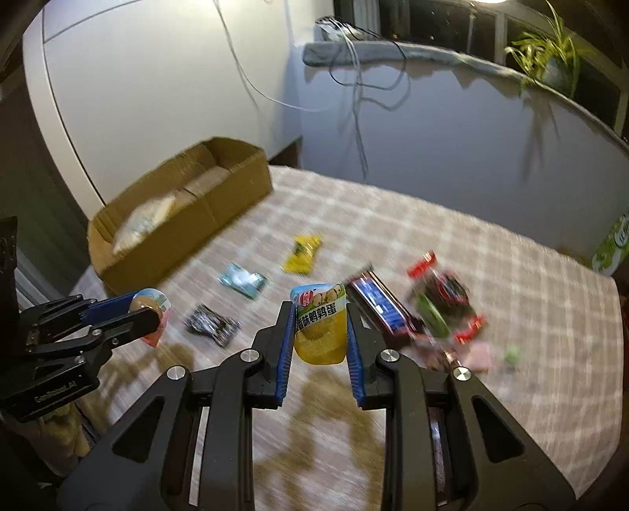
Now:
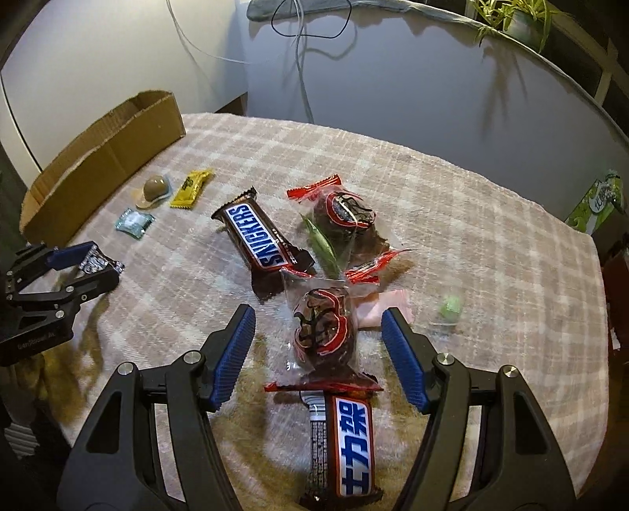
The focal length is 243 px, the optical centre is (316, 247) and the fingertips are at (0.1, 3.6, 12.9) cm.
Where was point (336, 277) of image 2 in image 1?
[442, 338]
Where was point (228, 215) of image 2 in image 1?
[357, 288]
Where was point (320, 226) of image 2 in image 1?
[432, 300]
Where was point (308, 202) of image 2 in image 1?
[420, 280]
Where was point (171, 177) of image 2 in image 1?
[273, 237]
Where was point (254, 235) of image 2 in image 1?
[382, 306]
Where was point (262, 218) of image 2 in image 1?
[386, 292]
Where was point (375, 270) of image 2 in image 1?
[471, 333]
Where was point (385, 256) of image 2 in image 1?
[476, 322]
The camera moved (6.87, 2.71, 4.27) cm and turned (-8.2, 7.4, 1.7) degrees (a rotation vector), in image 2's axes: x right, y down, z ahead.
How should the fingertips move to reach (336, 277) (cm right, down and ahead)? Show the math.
Same point in image 1: (442, 338)
Lens distortion: too large to triangulate
Depth by eye ~ 13.5 cm
Right of the camera = (x - centre x) * depth / focal length = (336 - 316) * 13.5 / 243 = 1.1 cm
Down from the camera = (y - centre y) * depth / focal length = (277 - 247) * 13.5 / 243 = 1.7 cm
Offset = (right, down, depth) - fingertips = (1.1, 1.7, 13.5) - (0.1, 3.6, 12.9) = (1.0, -1.9, 0.6) cm
Is that point where the fingertips would close? maybe
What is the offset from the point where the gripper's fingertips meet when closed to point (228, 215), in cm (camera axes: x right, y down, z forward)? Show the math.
Same point in image 1: (357, 288)
Lens distortion: small
Without the rotation = (357, 288) rotated by (8.2, -7.4, -1.7) degrees = (326, 252)
Disparity in x = 326 - 228 = 98 px
Pixels from centre = 326 - 316 = 10 px
Depth = (focal length * move right - pixels from centre * move ahead) / disparity = (243 * 6.87 - 10 * 4.27) / 98 = (1669.41 - 42.7) / 98 = 1626.71 / 98 = 16.6 cm
Right of the camera ~ -6.3 cm
Down from the camera ~ -2.3 cm
Offset = (right, down, depth) - fingertips = (-6.3, -2.3, 16.6) - (0.1, 3.6, 12.9) = (-6.4, -5.9, 3.7) cm
Is that point where the fingertips would close? no
